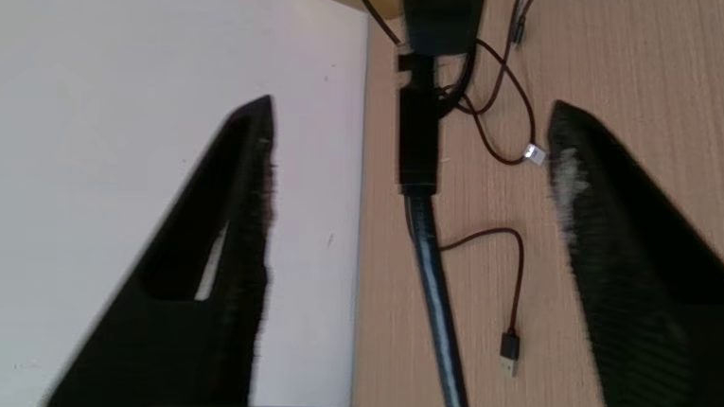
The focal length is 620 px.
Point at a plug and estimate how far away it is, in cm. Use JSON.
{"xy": [508, 350], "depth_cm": 43.0}
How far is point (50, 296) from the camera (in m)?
0.437
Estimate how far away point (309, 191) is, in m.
0.586
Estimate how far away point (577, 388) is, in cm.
39.0
